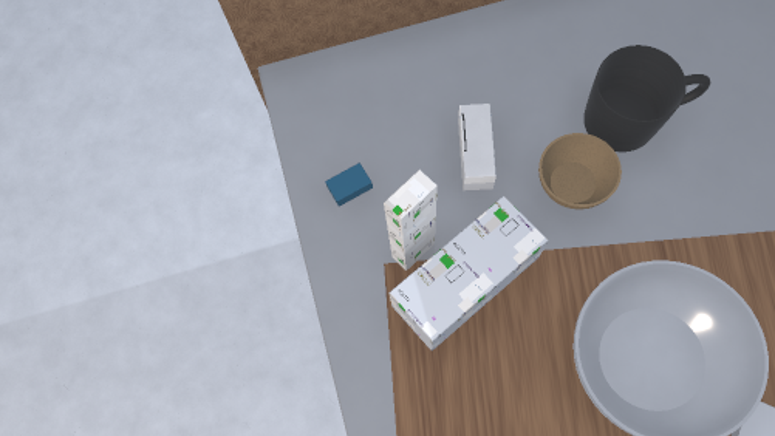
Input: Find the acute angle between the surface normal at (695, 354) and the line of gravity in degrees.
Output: ~1°
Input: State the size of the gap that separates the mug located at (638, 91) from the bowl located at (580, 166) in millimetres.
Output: ~14 millimetres
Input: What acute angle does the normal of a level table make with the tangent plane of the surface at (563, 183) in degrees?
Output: ~90°
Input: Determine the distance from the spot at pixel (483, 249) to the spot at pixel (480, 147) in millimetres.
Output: ~123 millimetres
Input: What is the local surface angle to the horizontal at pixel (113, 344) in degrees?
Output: ~0°
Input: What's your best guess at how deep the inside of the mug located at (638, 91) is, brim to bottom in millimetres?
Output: ~73 millimetres
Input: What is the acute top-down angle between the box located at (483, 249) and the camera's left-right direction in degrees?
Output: ~41°
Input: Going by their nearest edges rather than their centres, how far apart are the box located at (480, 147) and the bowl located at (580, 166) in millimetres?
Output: ~43 millimetres
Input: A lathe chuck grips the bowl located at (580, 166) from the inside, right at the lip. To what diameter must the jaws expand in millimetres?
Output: ~77 millimetres
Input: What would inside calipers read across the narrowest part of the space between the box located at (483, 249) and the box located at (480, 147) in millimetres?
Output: ~32 millimetres
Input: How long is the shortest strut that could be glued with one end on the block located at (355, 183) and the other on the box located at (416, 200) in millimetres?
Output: ~72 millimetres
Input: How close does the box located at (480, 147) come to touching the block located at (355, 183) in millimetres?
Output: ~98 millimetres
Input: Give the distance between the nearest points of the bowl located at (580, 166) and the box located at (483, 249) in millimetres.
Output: ~42 millimetres
